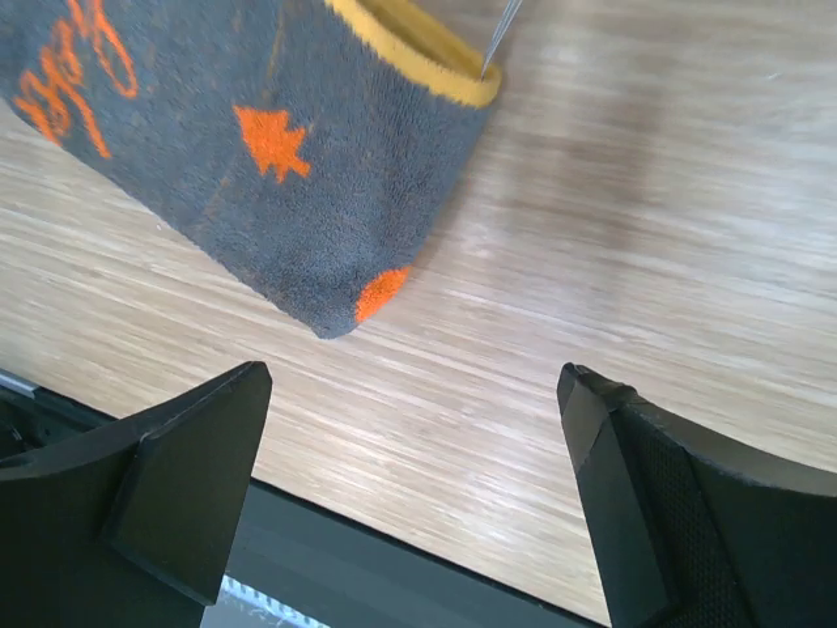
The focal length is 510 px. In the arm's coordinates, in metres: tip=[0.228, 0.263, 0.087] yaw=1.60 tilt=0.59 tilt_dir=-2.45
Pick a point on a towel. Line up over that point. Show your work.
Towel: at (301, 134)
Spot straight below the gripper: (484, 286)
Offset right in the image ≈ -0.071 m
Offset up in the image ≈ 0.059 m
Image right, in the arm's axes = (cos(yaw), sin(yaw)) = (cos(1.60), sin(1.60)) = (-0.029, 1.000)
Image up, in the arm's axes = (-sin(yaw), cos(yaw)) = (-1.000, -0.029)
Move = offset right × image right + offset up × image up = -0.071 × (-0.029, 1.000) + 0.059 × (-1.000, -0.029) = (-0.057, -0.073) m
Target = tip + move = (0.228, 0.263) + (-0.057, -0.073) = (0.171, 0.190) m
Distance to move = √((-0.057)² + (-0.073)²) = 0.093 m
Lined up before the move (within 0.02 m)? 0.093 ≥ 0.02, so no
